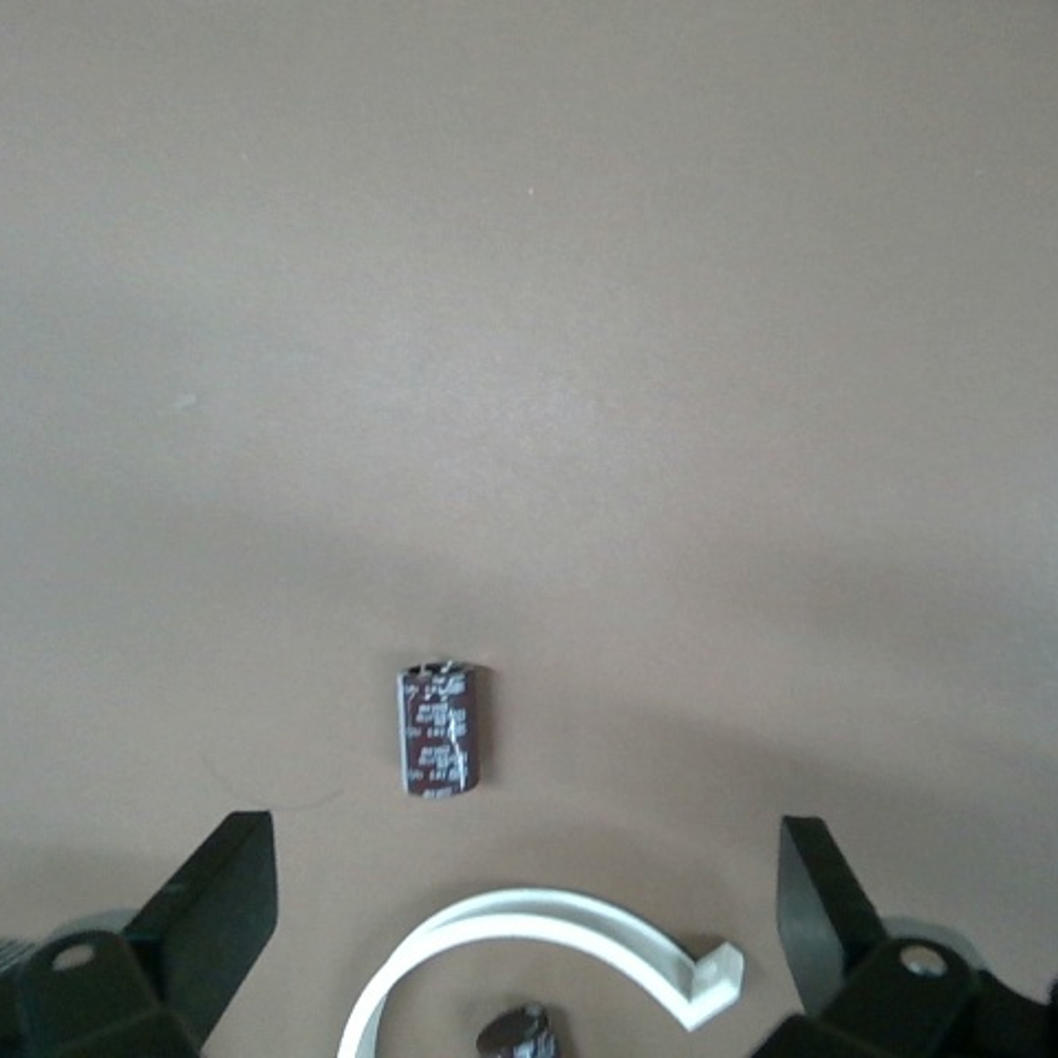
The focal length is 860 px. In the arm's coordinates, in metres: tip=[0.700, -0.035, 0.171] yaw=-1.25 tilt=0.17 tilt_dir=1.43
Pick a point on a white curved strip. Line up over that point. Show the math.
White curved strip: pixel (693, 990)
Spot straight below the gripper: (623, 692)
Offset right in the picture ~ 0.025 m
Offset up in the picture ~ -0.111 m
Picture right, in the arm's axes = (cos(yaw), sin(yaw)) = (cos(-1.25), sin(-1.25)) = (0.315, -0.949)
Picture up, in the arm's axes = (-sin(yaw), cos(yaw)) = (0.949, 0.315)
Move = offset right * picture right + offset up * picture up = 0.025 * (0.315, -0.949) + (-0.111) * (0.949, 0.315) = (-0.097, -0.059) m
Target = tip + move = (0.700, -0.035) + (-0.097, -0.059) = (0.603, -0.094) m
Distance to move = sqrt((-0.097)**2 + (-0.059)**2) = 0.114 m
Lined up before the move (within 0.02 m)? 0.114 >= 0.02, so no
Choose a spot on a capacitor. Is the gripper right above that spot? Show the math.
Capacitor: pixel (433, 693)
Spot straight below the gripper: (623, 692)
Offset right in the picture ~ -0.068 m
Offset up in the picture ~ 0.004 m
Picture right, in the arm's axes = (cos(yaw), sin(yaw)) = (cos(-1.25), sin(-1.25)) = (0.315, -0.949)
Picture up, in the arm's axes = (-sin(yaw), cos(yaw)) = (0.949, 0.315)
Move = offset right * picture right + offset up * picture up = -0.068 * (0.315, -0.949) + 0.004 * (0.949, 0.315) = (-0.018, 0.066) m
Target = tip + move = (0.700, -0.035) + (-0.018, 0.066) = (0.682, 0.031) m
Distance to move = sqrt((-0.018)**2 + 0.066**2) = 0.068 m
Lined up (within 0.02 m)? 0.068 >= 0.02, so no
